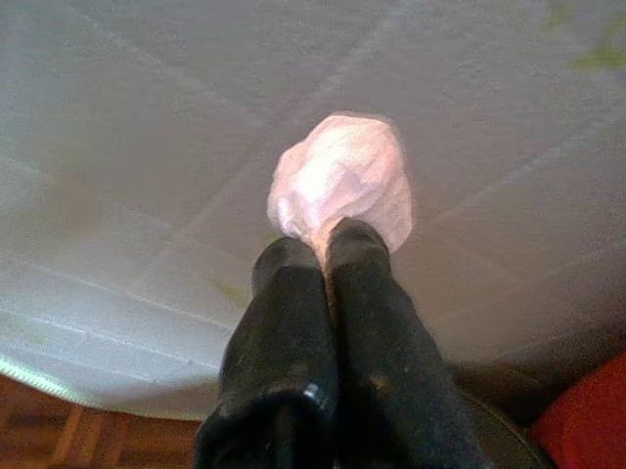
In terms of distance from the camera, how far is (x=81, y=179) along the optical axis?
0.21m

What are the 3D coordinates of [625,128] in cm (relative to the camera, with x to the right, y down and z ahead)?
(12.3, -4.0, 15.5)

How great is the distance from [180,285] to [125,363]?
218 millimetres

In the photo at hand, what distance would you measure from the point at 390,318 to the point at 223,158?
146mm

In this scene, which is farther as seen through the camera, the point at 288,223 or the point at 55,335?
the point at 55,335

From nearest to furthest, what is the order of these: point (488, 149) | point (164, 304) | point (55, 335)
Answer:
point (488, 149), point (164, 304), point (55, 335)

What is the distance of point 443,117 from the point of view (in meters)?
0.16

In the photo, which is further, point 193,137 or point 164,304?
point 164,304

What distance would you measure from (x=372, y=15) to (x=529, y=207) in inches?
4.79

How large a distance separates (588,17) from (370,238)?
112mm

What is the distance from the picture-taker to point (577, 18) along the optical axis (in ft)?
0.42

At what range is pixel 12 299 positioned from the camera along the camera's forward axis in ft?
1.12

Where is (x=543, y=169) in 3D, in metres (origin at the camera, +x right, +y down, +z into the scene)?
(0.102, -0.027, 0.174)

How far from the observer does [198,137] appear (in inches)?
7.05

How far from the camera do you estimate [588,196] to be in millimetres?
184

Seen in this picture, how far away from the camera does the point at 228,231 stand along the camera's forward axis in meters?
0.23

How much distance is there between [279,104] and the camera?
0.521ft

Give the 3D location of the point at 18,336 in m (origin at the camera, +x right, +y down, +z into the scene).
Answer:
(-0.316, 0.113, 0.419)

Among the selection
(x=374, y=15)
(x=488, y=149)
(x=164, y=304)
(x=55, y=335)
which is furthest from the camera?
(x=55, y=335)

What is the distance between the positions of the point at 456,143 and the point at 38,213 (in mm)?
239

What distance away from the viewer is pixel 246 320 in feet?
0.21

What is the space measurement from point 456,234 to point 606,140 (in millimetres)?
78

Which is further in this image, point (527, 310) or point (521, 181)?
point (527, 310)
